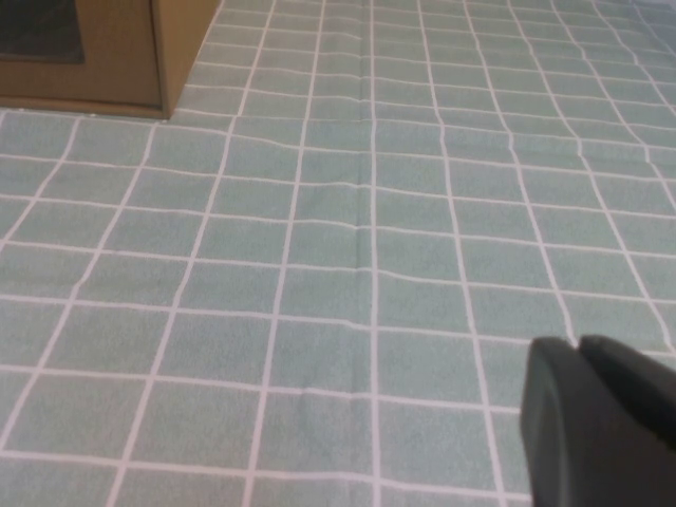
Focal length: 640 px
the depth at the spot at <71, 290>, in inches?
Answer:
The depth is 12 in.
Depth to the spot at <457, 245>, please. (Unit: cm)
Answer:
It's about 36 cm away.
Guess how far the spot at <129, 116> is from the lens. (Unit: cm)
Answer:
The camera is 44 cm from the spot at <129, 116>.
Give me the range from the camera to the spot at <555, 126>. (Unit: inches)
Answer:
The spot at <555, 126> sits about 19 in away.
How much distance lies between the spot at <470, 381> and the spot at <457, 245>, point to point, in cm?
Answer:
About 10 cm.
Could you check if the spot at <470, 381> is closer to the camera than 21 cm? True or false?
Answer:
false
